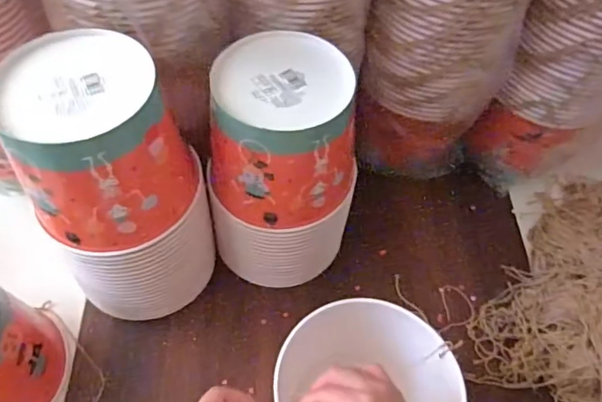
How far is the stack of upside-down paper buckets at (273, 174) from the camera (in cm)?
56.2
